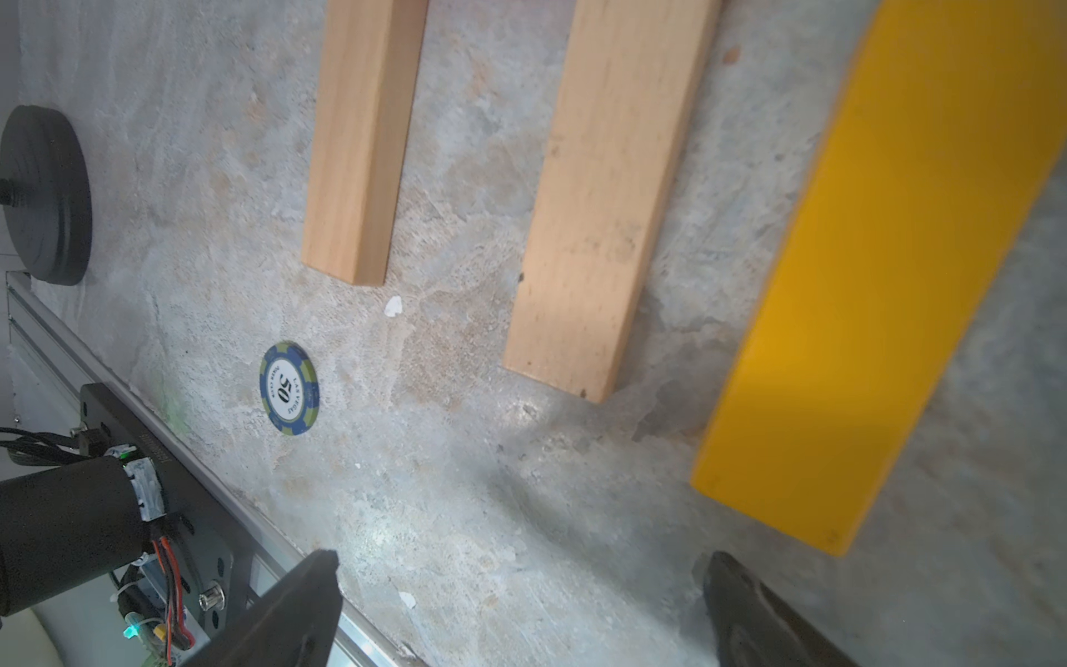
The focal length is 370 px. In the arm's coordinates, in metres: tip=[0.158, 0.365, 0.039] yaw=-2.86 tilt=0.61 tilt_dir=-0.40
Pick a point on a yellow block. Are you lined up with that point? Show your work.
Yellow block: pixel (946, 135)
Going straight down, the gripper lands at: (559, 518)
Offset right in the picture ~ 0.073 m
Offset up in the picture ~ 0.088 m
Picture right, in the arm's axes = (cos(yaw), sin(yaw)) = (cos(-2.86), sin(-2.86)) = (-0.961, -0.278)
Picture up, in the arm's axes = (-sin(yaw), cos(yaw)) = (0.278, -0.961)
Move = offset right * picture right + offset up * picture up = 0.073 * (-0.961, -0.278) + 0.088 * (0.278, -0.961) = (-0.046, -0.105) m
New position = tip + move = (0.158, 0.365) + (-0.046, -0.105) = (0.112, 0.260) m
Distance to move = sqrt((-0.046)**2 + (-0.105)**2) = 0.115 m
Lined up (within 0.02 m)? 0.115 >= 0.02, so no
